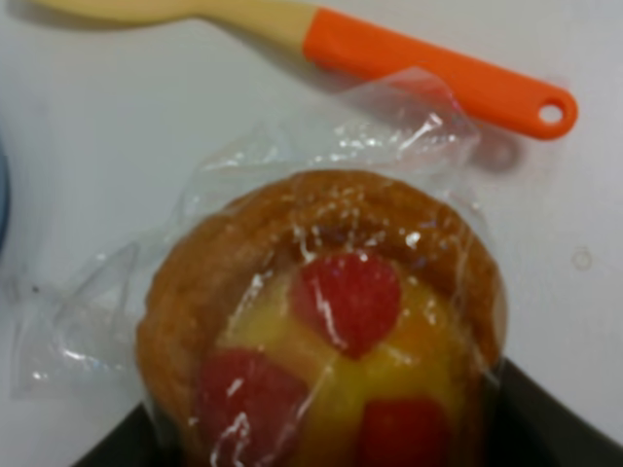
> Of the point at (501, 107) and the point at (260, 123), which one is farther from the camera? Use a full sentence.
In this photo, of the point at (260, 123) and the point at (501, 107), the more distant one is the point at (260, 123).
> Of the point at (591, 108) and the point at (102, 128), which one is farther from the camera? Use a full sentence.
In this photo, of the point at (102, 128) and the point at (591, 108), the more distant one is the point at (102, 128).
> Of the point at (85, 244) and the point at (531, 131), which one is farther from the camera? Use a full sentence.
In this photo, of the point at (531, 131) and the point at (85, 244), the more distant one is the point at (85, 244).
